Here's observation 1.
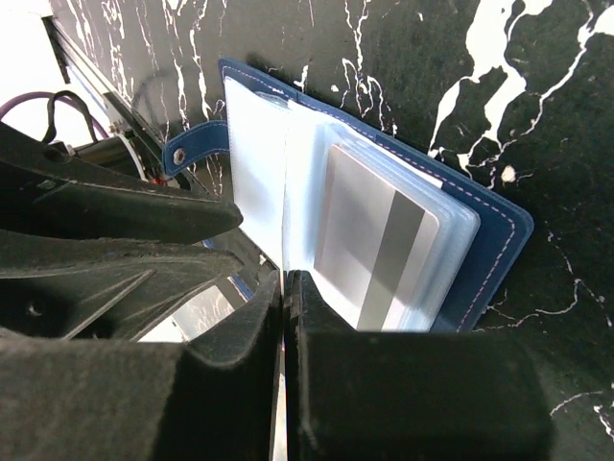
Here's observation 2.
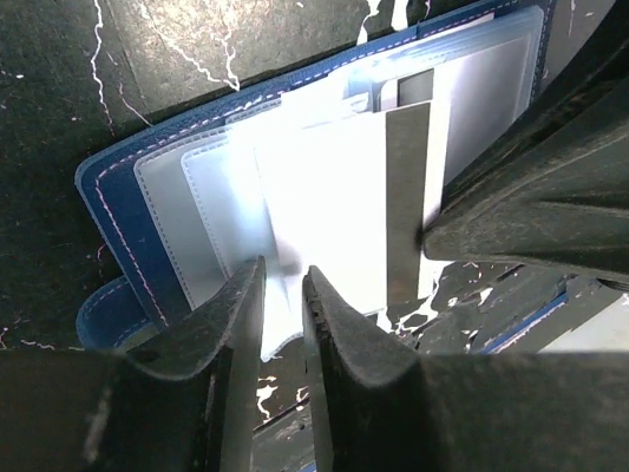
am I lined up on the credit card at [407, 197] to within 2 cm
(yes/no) no
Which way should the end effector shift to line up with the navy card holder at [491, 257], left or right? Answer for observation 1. right
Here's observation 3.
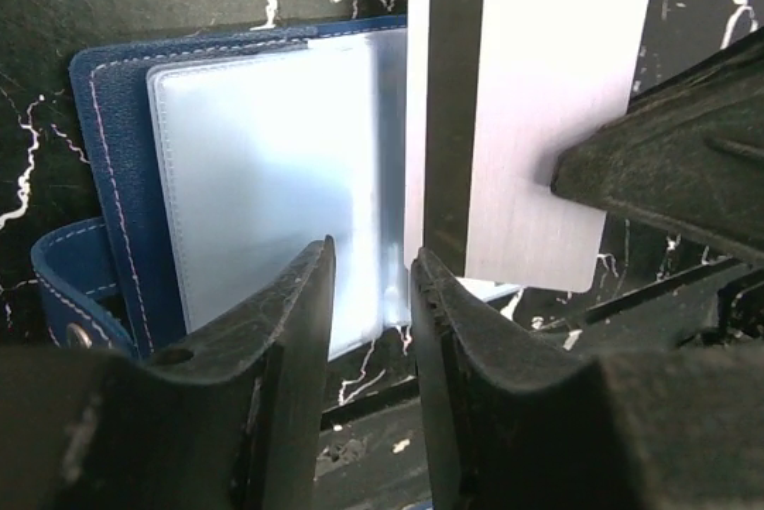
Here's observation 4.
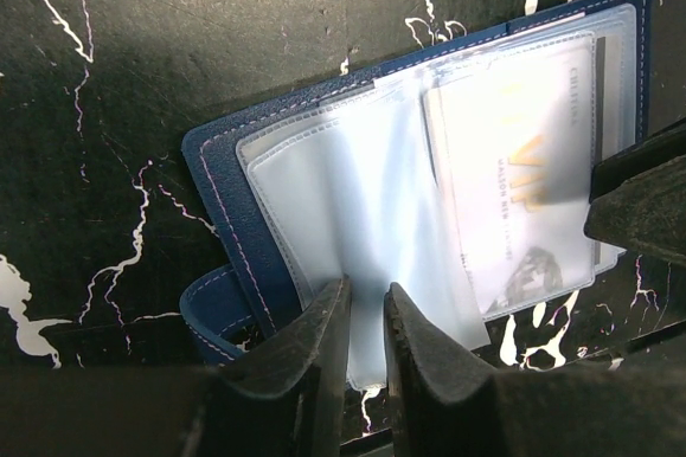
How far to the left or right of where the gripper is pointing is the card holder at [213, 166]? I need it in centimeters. left by 4.0 cm
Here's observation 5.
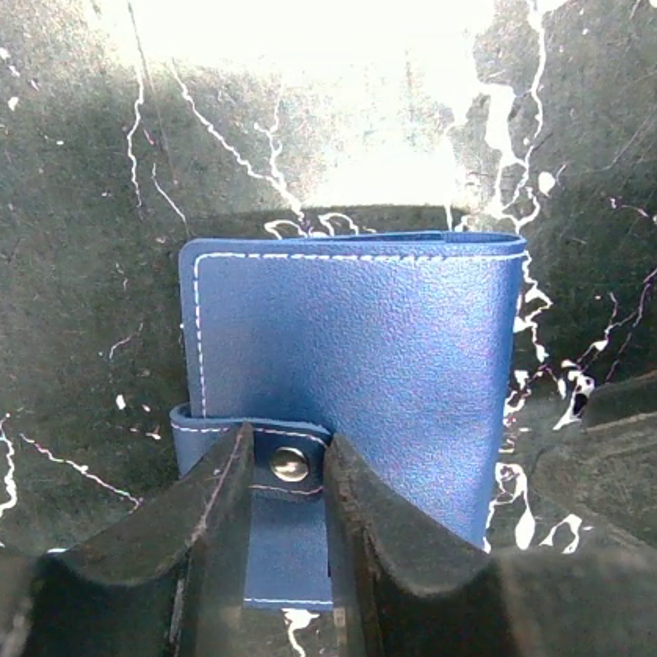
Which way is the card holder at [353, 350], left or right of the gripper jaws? right
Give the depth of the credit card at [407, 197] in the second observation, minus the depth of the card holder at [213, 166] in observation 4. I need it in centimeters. 2.1 cm
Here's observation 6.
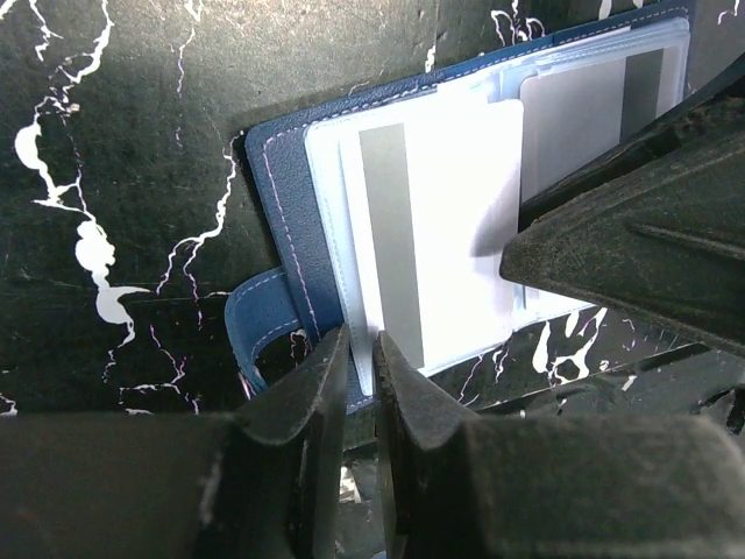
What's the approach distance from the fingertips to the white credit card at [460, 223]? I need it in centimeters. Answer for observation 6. 2.4 cm
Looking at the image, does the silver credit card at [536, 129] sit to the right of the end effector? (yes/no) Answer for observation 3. yes
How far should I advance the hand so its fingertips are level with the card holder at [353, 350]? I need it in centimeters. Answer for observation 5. 1.2 cm
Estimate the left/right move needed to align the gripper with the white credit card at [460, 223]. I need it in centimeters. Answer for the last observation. right by 3.1 cm
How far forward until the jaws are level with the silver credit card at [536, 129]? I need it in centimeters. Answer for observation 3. 2.0 cm
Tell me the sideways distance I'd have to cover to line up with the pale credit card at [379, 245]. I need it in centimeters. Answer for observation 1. right by 3.5 cm
